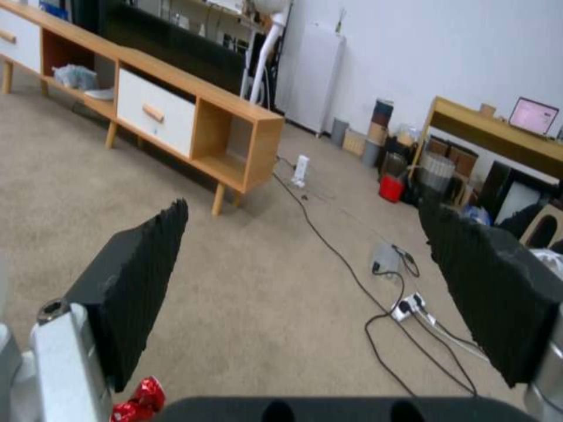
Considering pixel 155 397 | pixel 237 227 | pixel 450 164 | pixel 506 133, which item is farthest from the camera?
pixel 450 164

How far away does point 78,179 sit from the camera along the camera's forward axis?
1.207 meters

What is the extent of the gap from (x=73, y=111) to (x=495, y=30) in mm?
4302

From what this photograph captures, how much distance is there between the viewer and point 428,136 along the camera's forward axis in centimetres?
359.2

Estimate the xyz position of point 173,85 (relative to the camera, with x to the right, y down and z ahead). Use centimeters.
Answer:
(-52.8, -45.9, 137.2)

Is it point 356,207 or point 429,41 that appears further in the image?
point 429,41

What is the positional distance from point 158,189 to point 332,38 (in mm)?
3133

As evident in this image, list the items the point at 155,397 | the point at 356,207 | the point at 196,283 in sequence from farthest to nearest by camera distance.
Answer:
the point at 356,207 → the point at 196,283 → the point at 155,397

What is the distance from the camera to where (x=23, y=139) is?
4.301 feet

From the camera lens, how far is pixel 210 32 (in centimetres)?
297.4

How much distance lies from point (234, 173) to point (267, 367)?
2.482 ft

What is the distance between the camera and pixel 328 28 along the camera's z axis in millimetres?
3958

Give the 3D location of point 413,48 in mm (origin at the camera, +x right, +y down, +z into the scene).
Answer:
(1688, -1587, 3680)

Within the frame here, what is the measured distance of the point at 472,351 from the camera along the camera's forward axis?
1149 mm

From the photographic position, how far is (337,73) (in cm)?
404.4

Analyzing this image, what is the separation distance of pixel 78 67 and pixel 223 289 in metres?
1.365

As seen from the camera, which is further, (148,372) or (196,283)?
(196,283)

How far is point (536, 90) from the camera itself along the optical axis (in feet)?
11.028

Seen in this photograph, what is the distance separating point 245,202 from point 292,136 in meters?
2.017

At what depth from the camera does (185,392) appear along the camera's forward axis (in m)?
0.657

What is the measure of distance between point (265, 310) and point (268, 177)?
625 mm

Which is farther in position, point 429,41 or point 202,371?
point 429,41

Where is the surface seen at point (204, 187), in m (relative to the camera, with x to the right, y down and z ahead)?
(-0.425, -0.101, 1.550)
